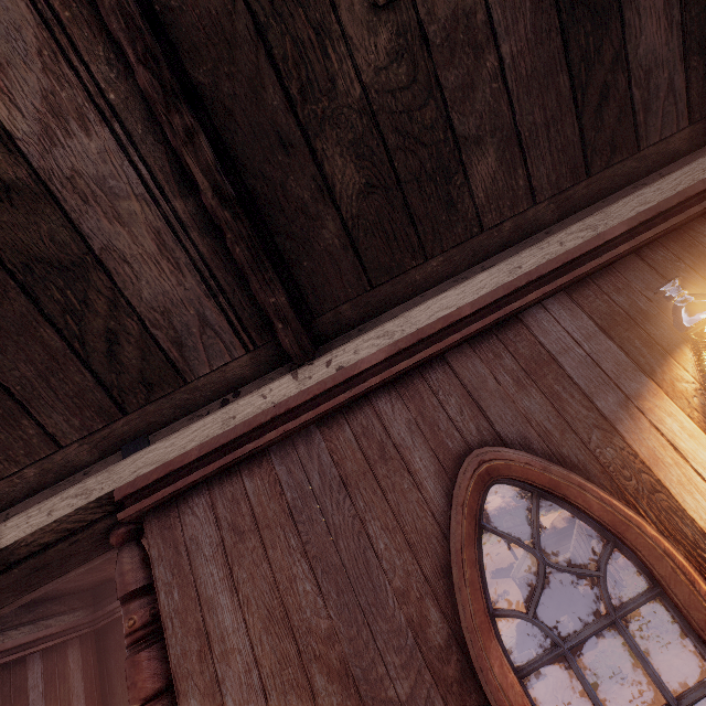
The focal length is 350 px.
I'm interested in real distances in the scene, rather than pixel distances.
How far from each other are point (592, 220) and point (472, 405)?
5.60 ft

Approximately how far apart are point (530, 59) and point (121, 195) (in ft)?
9.54

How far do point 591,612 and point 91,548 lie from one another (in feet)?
36.4

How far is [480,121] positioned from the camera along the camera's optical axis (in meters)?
2.53

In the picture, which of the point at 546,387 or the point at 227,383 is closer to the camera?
the point at 546,387

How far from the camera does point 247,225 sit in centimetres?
219

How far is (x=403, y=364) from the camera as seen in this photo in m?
2.39

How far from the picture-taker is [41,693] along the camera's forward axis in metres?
4.65

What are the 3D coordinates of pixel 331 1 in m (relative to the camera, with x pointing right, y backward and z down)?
(-0.13, -2.14, -2.13)

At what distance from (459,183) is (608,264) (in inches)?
47.7

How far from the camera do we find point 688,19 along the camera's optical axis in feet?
8.66

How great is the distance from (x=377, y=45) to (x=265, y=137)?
927 mm

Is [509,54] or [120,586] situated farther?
[509,54]

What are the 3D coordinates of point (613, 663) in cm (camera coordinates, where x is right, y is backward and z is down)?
(488, -660, 581)

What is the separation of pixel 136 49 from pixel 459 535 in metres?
3.09

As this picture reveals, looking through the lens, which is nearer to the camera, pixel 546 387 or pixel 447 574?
pixel 447 574

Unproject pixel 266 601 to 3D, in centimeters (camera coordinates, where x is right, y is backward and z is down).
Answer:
(-50, -202, 143)

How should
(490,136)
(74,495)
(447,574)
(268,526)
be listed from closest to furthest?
(447,574) < (268,526) < (74,495) < (490,136)

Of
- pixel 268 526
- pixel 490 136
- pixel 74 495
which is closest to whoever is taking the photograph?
pixel 268 526

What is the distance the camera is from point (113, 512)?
2.36 m

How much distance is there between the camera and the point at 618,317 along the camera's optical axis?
2.40 meters

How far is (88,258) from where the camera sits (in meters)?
2.25

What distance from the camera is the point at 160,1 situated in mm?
1978
